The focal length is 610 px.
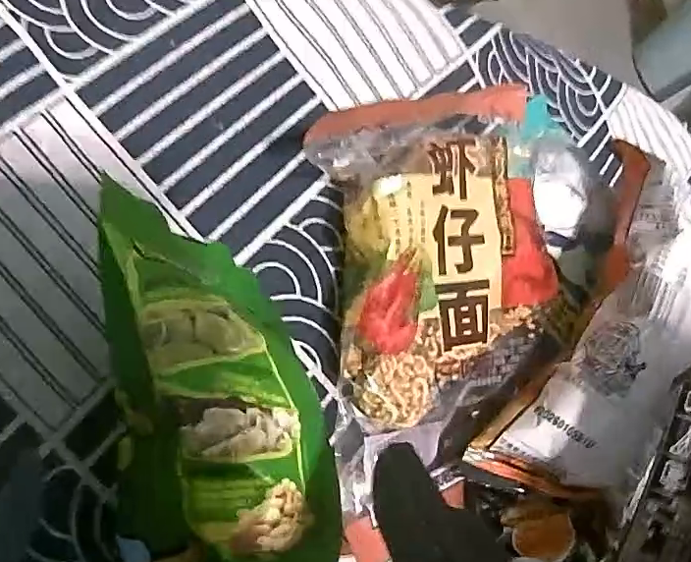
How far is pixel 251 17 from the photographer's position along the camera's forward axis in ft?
0.638

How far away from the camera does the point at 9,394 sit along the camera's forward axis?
0.428 ft

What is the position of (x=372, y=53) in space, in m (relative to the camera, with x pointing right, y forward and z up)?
(0.013, 0.222, 0.087)

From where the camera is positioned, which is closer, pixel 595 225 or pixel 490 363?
pixel 490 363

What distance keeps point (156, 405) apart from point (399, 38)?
7.11 inches

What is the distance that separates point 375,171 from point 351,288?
38mm

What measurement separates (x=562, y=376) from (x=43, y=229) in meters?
0.173

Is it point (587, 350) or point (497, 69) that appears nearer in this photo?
point (587, 350)

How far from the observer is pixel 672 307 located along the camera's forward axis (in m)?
0.191

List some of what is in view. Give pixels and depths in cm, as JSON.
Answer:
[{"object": "green snack bag", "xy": [217, 475], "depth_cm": 10.4}, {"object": "patterned tablecloth", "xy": [31, 102], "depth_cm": 15.0}, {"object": "noodle packet", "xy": [443, 270], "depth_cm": 19.7}]

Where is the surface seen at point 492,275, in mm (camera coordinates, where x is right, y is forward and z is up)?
(51, 206, 2)

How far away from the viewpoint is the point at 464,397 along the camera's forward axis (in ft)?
0.667

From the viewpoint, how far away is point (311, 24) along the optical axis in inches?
8.17

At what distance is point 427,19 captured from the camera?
23.5 cm

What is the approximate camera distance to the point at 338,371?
0.639 feet

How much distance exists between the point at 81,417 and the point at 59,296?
3.3 cm

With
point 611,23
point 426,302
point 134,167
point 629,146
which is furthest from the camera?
point 611,23

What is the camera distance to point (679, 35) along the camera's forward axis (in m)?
1.082
